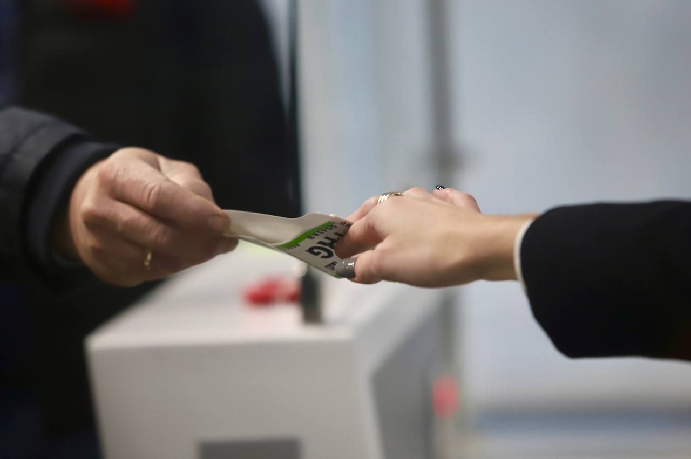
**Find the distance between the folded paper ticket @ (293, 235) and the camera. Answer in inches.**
34.8 in

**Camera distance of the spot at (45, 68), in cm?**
115.1 cm

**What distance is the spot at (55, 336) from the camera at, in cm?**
125.9 cm

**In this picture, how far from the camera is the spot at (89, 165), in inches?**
38.8 in

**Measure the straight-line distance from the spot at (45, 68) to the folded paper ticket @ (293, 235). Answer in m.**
0.430 m

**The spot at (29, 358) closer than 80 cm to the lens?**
no

